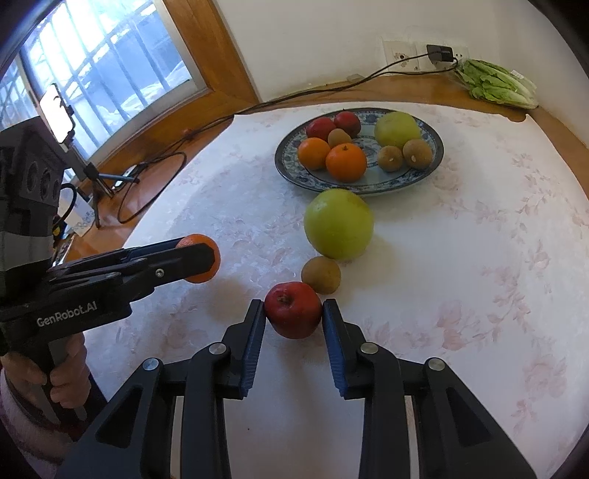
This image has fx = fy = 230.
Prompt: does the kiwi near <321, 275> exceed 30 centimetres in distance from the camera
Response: No.

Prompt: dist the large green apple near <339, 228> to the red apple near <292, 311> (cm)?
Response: About 5.3 centimetres.

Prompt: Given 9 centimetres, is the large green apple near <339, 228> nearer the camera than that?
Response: No.

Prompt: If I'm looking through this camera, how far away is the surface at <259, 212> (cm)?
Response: About 20.9 centimetres.

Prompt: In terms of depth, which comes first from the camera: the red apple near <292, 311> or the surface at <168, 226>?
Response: The red apple near <292, 311>.

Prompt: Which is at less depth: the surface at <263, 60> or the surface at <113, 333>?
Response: The surface at <113, 333>.

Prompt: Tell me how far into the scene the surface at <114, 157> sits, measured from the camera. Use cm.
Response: About 51.4 centimetres.

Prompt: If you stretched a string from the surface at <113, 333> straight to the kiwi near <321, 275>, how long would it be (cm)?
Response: About 23.2 centimetres.

